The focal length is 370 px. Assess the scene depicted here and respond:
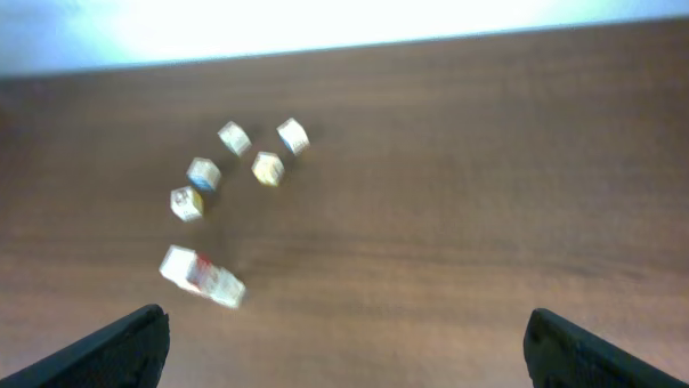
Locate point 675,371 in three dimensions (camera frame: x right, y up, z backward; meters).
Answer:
(0.320, -0.171, -0.356)

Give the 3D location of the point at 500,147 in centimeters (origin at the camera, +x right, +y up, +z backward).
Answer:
(21.7, 6.4, -51.4)

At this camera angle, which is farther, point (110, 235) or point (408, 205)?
point (110, 235)

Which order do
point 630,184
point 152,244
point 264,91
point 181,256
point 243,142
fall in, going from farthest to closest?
point 264,91 > point 243,142 > point 152,244 > point 630,184 > point 181,256

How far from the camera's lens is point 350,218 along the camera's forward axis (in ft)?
1.64

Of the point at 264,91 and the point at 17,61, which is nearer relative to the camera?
the point at 264,91

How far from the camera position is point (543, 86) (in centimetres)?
55.5

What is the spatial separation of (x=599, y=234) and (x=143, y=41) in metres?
0.82

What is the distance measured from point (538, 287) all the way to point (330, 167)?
310mm

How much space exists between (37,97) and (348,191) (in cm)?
72.6

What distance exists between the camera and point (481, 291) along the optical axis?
424mm

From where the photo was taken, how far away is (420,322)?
1.374 feet

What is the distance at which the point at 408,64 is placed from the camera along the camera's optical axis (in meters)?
0.63

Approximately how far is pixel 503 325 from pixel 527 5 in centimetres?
49.5

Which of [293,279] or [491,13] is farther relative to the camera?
[491,13]

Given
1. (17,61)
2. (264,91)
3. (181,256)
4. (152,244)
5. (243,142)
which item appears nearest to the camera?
(181,256)

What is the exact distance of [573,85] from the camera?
1.793ft

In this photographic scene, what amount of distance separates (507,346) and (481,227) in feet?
0.45

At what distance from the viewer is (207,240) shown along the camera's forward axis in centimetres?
52.2

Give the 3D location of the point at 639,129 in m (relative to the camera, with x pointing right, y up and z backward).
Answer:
(0.396, 0.087, -0.491)

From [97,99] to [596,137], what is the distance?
872 mm

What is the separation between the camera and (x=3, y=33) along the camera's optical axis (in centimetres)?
73.0

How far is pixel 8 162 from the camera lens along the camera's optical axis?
2.238 feet
